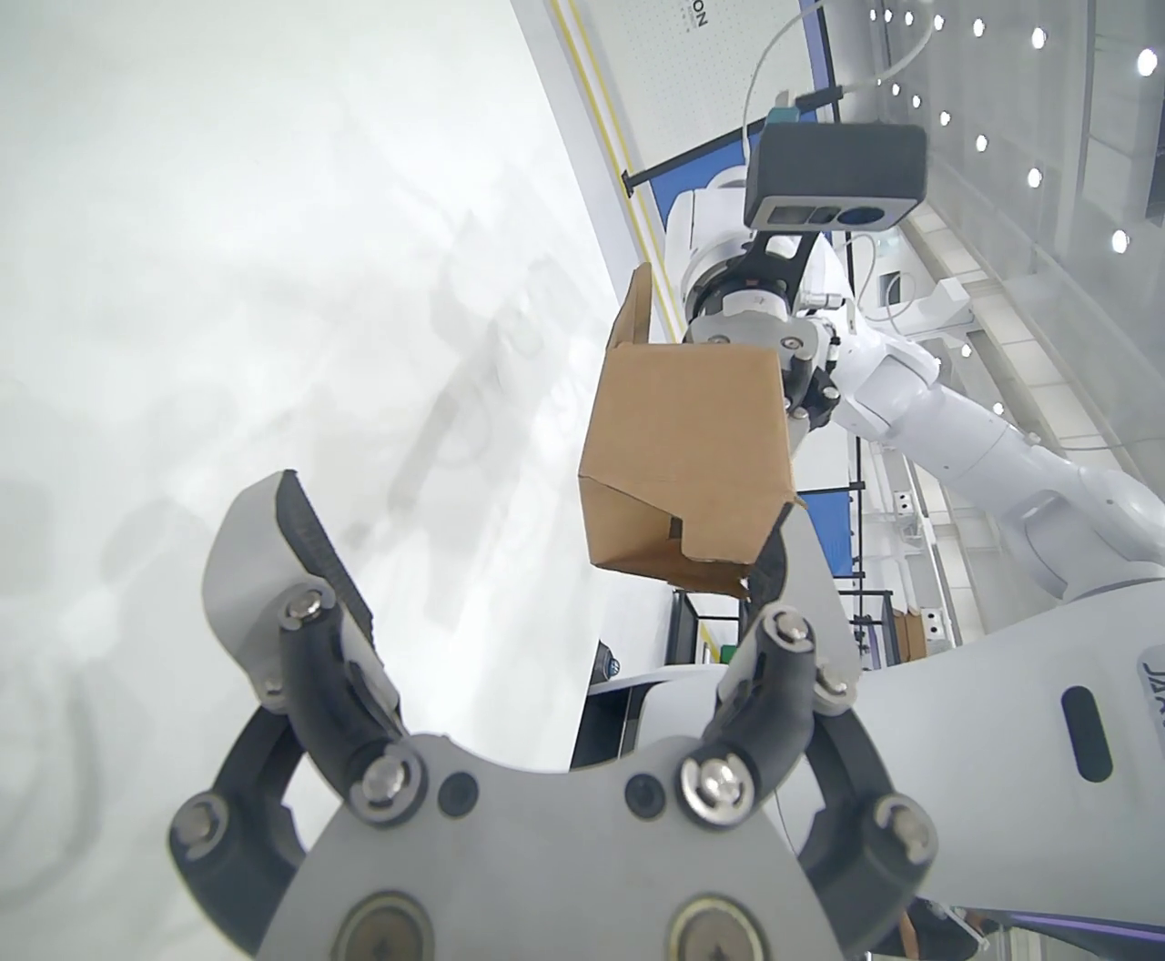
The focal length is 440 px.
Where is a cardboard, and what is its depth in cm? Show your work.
Pixel: (685, 471)
Opposite edges: (593, 409), (789, 456)
Apparent size = sqrt((789 - 593)^2 + (456 - 409)^2) = 202 px
Actual size: about 7.7 cm
Depth = focal length * actual size / apparent size = 440 * 7.7 / 202 = 16.8 cm
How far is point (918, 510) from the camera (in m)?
4.324
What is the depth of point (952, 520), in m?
4.414
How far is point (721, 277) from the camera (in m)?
0.272
